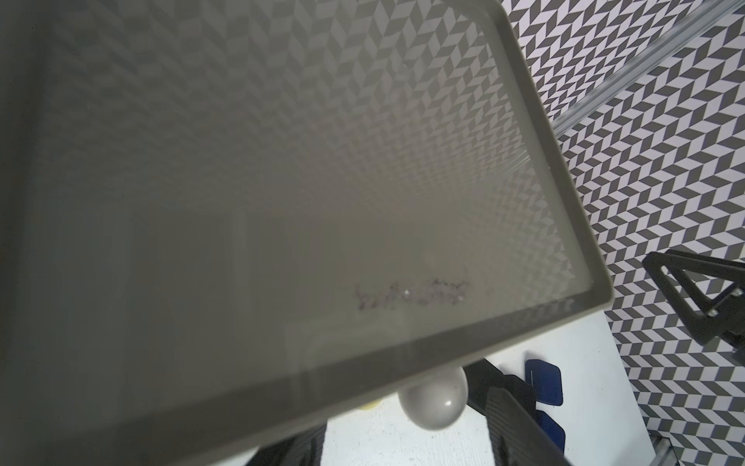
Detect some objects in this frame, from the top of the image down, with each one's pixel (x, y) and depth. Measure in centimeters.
dark blue object: [545, 377]; 39.3 cm
black plastic part: [524, 394]; 35.7 cm

